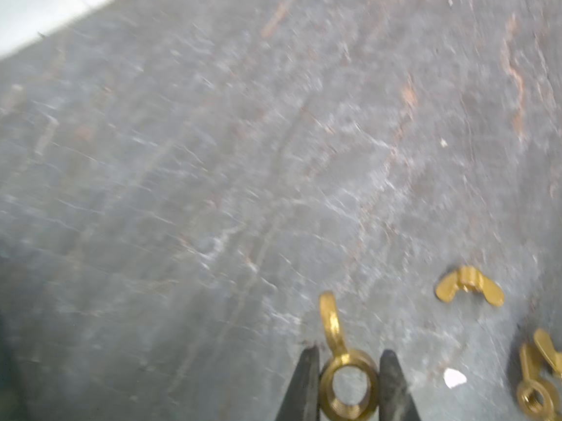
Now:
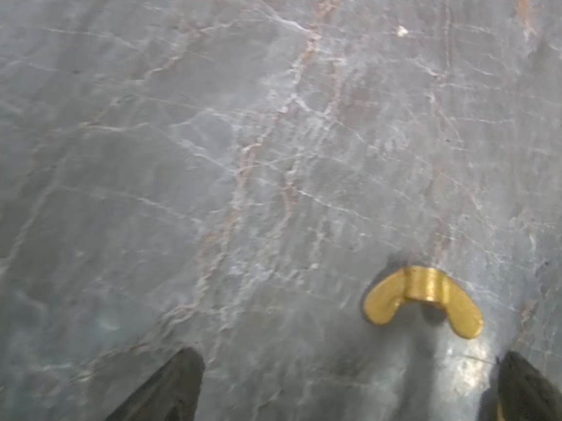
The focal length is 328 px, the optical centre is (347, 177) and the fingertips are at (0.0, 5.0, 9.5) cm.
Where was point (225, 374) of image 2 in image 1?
[364, 324]
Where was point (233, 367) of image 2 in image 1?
[368, 320]
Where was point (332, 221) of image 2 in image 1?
[413, 247]
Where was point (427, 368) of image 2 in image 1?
[475, 327]
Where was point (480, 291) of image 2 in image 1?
[503, 286]
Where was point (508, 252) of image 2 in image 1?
[519, 265]
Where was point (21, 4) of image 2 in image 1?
[251, 143]
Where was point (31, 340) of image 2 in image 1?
[271, 302]
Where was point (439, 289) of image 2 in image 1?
[477, 278]
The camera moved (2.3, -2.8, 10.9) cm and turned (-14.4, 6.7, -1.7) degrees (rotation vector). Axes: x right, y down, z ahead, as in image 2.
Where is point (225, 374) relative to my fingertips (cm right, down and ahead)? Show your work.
Match in image 1: (364, 324)
Lens distortion: small
With the camera's turn undone = (364, 324) rotated by (14.4, -6.7, 1.7) degrees = (323, 233)
Disparity in y = 233 - 374 = -141 px
Pixels from centre = 233 - 177 = 56 px
Depth = (focal length × move down - pixels from centre × move ahead) / disparity = (328 × (-2.8) - 56 × 10.9) / (-141) = (-918.4 - 610.4) / (-141) = -1528.8 / (-141) = 10.8 cm
Right of the camera ≈ -4.1 cm
Down from the camera ≈ 6.1 cm
From the fingertips = (right, down, depth) - fingertips = (-4.1, 6.1, 10.8) - (0.0, 5.0, 9.5) = (-4.1, 1.1, 1.3) cm
If I closed now, would that point be between the fingertips? maybe
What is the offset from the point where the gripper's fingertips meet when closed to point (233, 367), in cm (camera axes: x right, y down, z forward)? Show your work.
Match in image 1: (368, 320)
Lens distortion: small
With the camera's turn undone = (368, 320) rotated by (14.4, -6.7, 1.7) degrees = (327, 230)
Disparity in y = 230 - 367 = -137 px
Pixels from centre = 230 - 177 = 53 px
Depth = (focal length × move down - pixels from centre × move ahead) / disparity = (328 × (-2.8) - 53 × 10.9) / (-137) = (-918.4 - 577.7) / (-137) = -1496.1 / (-137) = 10.9 cm
Right of the camera ≈ -3.8 cm
Down from the camera ≈ 5.9 cm
From the fingertips = (right, down, depth) - fingertips = (-3.8, 5.9, 10.9) - (0.0, 5.0, 9.5) = (-3.8, 0.9, 1.4) cm
If I closed now, would that point be between the fingertips? maybe
